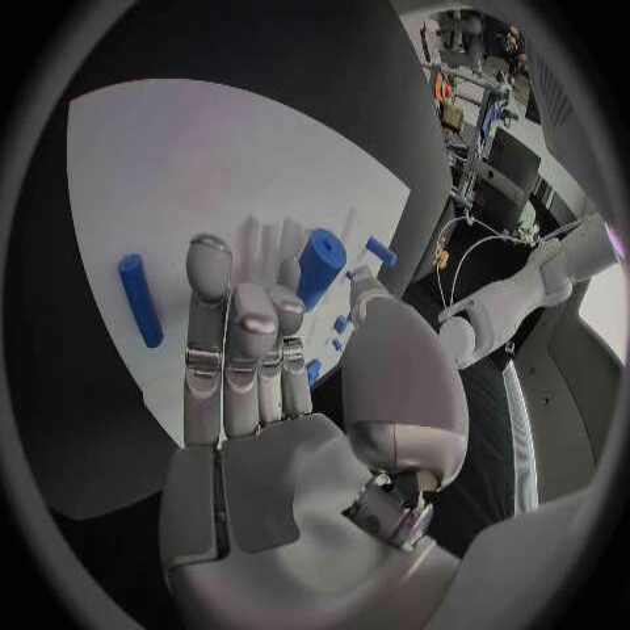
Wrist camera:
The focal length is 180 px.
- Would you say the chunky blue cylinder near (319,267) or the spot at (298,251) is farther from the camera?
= spot at (298,251)
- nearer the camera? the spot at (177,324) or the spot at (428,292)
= spot at (177,324)
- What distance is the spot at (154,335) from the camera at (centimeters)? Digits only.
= 8.8
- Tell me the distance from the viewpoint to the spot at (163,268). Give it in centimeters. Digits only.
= 8.8
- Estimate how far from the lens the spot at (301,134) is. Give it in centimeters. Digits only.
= 10.2
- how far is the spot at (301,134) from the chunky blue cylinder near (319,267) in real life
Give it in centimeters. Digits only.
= 8.3
